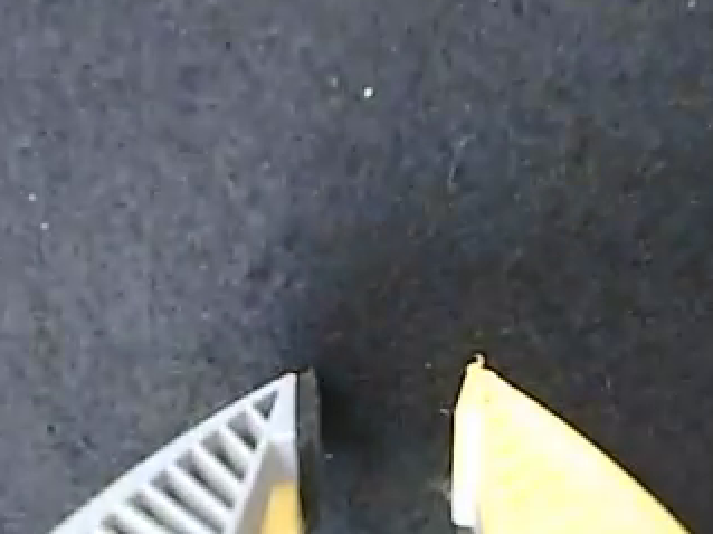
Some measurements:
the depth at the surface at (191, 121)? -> About 111 mm.
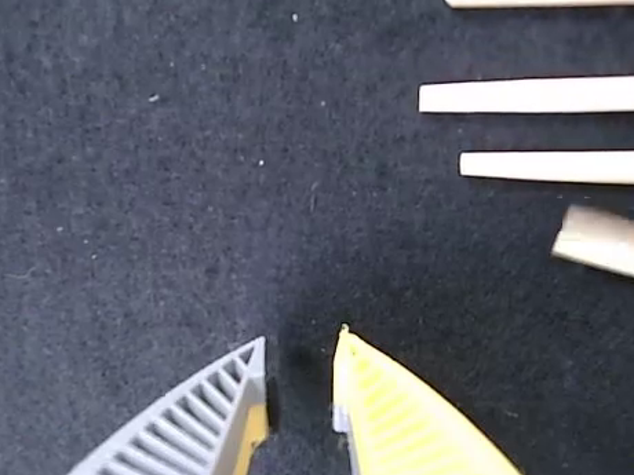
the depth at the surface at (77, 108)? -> About 123 mm.
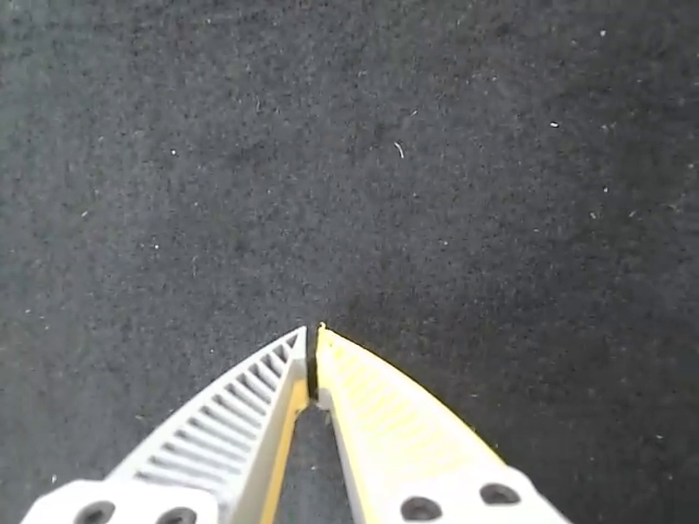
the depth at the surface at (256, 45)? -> About 141 mm.
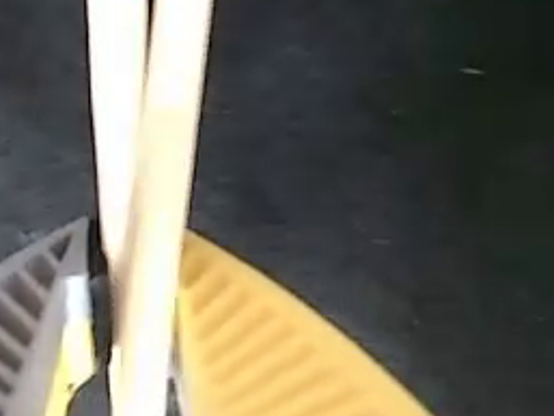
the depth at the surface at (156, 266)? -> About 116 mm.
